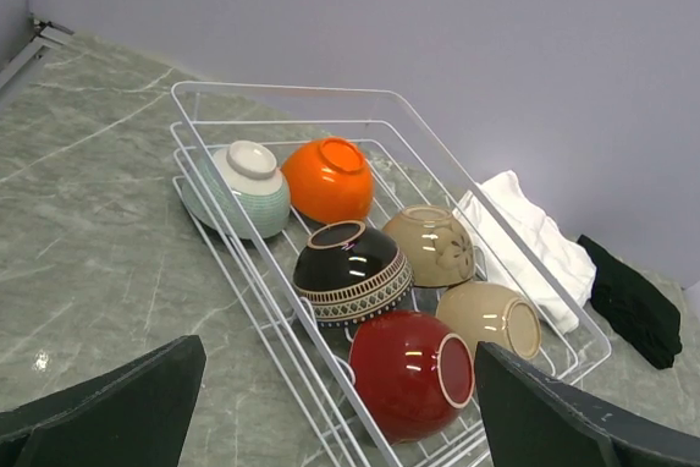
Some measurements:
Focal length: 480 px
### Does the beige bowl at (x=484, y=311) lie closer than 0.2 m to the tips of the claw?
no

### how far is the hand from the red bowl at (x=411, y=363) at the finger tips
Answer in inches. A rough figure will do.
9 in

